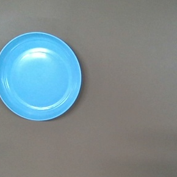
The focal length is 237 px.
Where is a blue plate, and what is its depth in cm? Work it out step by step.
Location: (38, 76)
Endpoints: (38, 32), (38, 120)
Size in pixels = 120 - 32 = 88 px
Real size ≈ 20.0 cm
Depth = focal length × real size / size in pixels = 237 × 20.0 / 88 = 53.9 cm
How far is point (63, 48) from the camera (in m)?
0.532
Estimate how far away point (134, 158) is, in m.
0.586
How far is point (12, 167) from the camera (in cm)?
60.3
